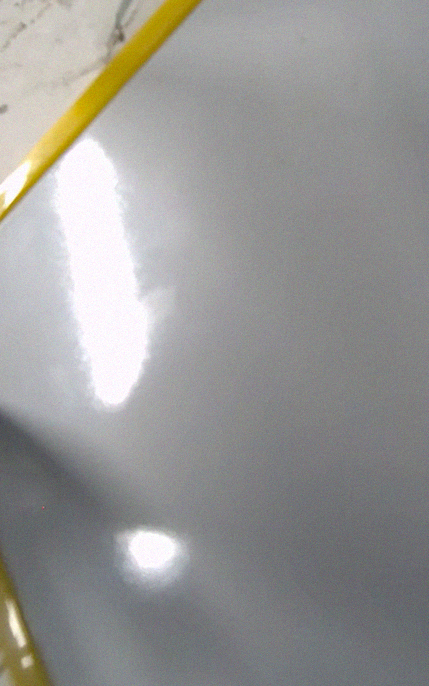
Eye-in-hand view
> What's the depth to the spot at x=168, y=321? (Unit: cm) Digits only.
8.5
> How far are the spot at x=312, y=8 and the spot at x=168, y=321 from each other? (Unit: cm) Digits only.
5.3
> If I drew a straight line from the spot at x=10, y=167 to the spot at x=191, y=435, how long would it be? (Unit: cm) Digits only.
6.5
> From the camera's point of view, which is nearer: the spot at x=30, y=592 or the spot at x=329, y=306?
spot at x=329, y=306
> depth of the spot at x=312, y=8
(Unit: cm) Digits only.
7.5
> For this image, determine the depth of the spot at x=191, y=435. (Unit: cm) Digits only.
8.2
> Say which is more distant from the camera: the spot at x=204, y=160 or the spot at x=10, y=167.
spot at x=10, y=167
